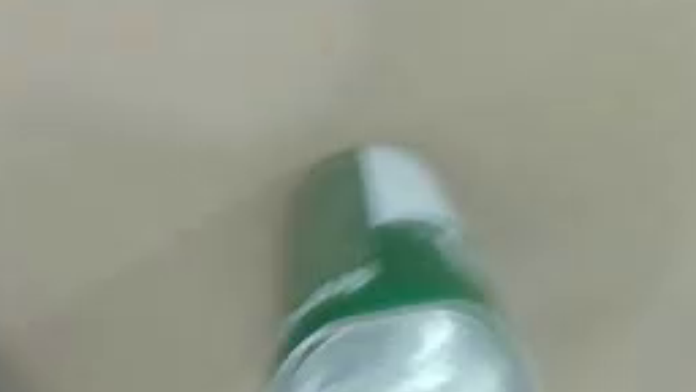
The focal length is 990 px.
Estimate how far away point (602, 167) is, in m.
0.311
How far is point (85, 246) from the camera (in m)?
0.305
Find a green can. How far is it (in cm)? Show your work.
Pixel: (390, 377)
Edges: (280, 330), (518, 351)
Span in pixels = √((518 - 280)² + (351 - 330)²) = 239 px
Real span ≈ 4.5 cm
Depth = focal length × real span / span in pixels = 990 × 4.5 / 239 = 18.6 cm
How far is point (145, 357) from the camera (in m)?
0.316
